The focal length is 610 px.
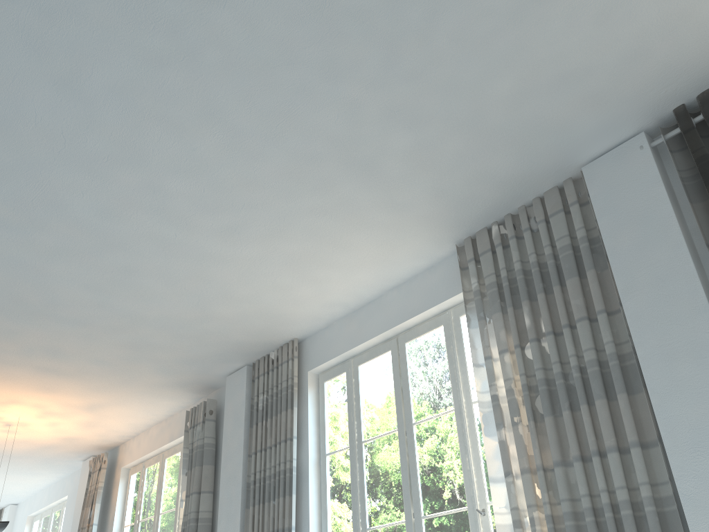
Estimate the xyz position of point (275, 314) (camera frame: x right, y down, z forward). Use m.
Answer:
(-0.63, 0.32, 4.94)

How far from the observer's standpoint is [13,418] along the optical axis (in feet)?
22.5

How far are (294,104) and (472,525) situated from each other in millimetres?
2583

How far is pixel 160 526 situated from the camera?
22.0 ft

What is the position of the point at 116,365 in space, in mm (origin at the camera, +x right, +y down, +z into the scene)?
(-2208, 850, 5700)

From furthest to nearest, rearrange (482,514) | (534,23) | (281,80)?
(482,514), (281,80), (534,23)

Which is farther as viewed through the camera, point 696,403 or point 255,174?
point 255,174

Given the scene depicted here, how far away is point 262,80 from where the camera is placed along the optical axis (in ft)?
9.34

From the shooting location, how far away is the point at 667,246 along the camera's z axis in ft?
9.72

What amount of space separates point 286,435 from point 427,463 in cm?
145

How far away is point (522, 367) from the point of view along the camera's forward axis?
11.3 ft

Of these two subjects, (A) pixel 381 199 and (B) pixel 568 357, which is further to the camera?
(A) pixel 381 199

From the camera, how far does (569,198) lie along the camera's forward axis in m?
3.54

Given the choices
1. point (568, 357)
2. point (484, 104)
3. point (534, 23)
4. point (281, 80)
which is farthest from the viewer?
point (568, 357)

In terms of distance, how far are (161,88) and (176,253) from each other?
1.47 m

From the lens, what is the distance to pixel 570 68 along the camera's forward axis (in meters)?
2.87

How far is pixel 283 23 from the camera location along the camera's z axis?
8.50 ft

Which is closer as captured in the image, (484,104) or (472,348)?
(484,104)

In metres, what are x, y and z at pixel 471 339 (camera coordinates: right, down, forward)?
(0.73, 0.41, 3.82)

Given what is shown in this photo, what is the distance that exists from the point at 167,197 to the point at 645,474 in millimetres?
2858

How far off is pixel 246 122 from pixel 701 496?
2.65 m

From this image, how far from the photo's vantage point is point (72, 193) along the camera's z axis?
350 centimetres

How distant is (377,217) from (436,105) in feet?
3.18
